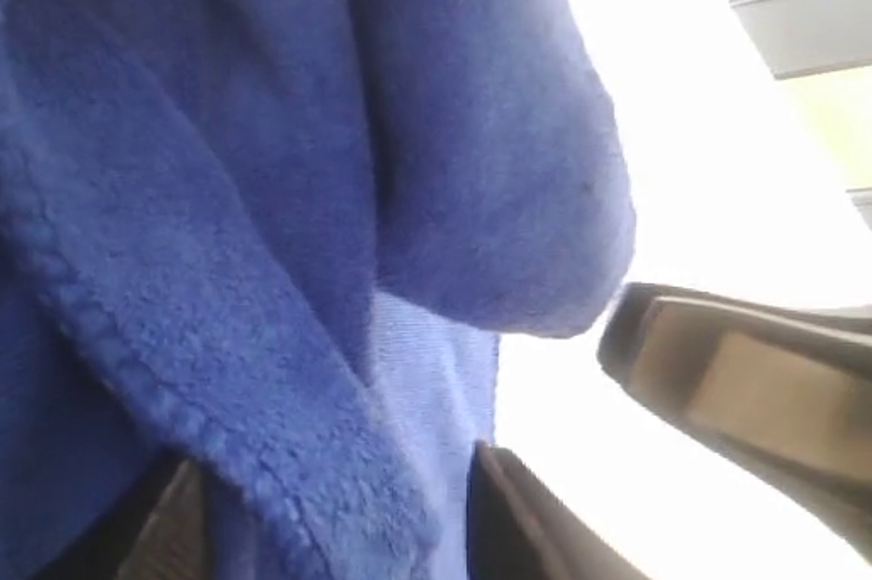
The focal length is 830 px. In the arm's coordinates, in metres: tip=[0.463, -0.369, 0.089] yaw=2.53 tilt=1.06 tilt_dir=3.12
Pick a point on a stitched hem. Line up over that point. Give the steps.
Stitched hem: pixel (294, 499)
Spot straight below the gripper: (316, 505)
Error right in the image ≈ -0.006 m
Error up in the image ≈ 0.001 m
Image right, in the arm's axes = (cos(yaw), sin(yaw)) = (cos(2.53), sin(2.53)) = (-0.819, 0.574)
Image up, in the arm's axes = (-sin(yaw), cos(yaw)) = (-0.574, -0.819)
Move = error right × image right + error up × image up = -0.006 × (-0.819, 0.574) + 0.001 × (-0.574, -0.819) = (0.004, -0.004) m
Target = tip + move = (0.463, -0.369) + (0.004, -0.004) = (0.467, -0.373) m
Length of the move = √(0.004² + (-0.004)²) = 0.006 m
Lined up before the move (within 0.02 m)? 0.006 < 0.02, so yes
